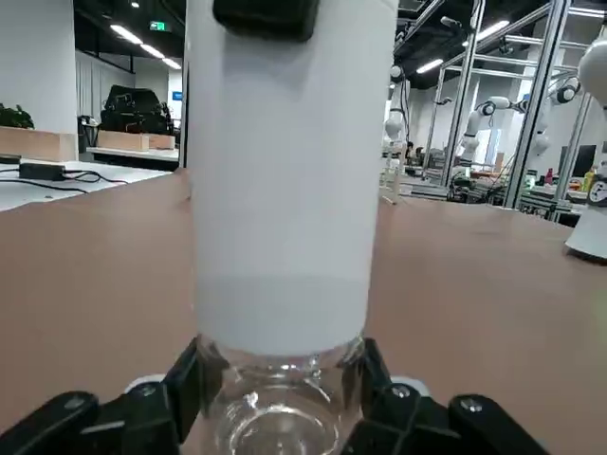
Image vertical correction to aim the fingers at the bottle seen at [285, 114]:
Up
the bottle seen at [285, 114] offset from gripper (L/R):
Right: 4 mm
